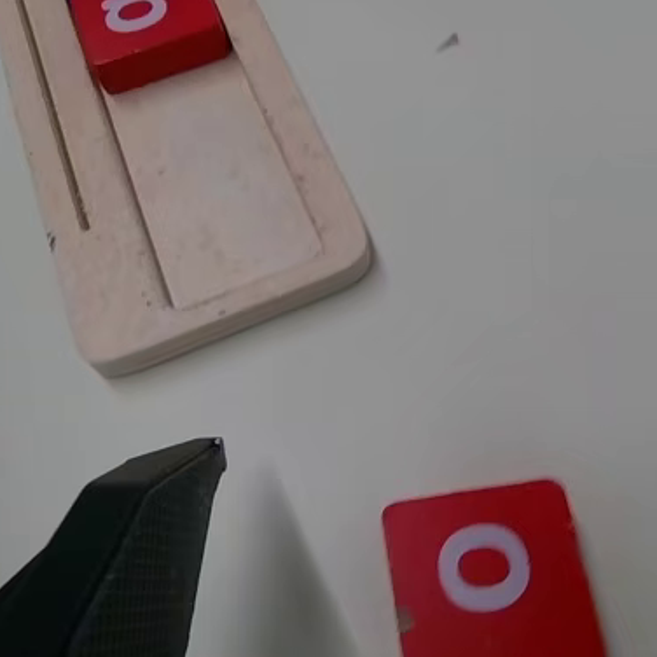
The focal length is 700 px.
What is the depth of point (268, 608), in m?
0.124
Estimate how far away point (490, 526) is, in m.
0.117
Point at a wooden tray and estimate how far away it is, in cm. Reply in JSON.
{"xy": [201, 215], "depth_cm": 15.1}
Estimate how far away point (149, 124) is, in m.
0.161
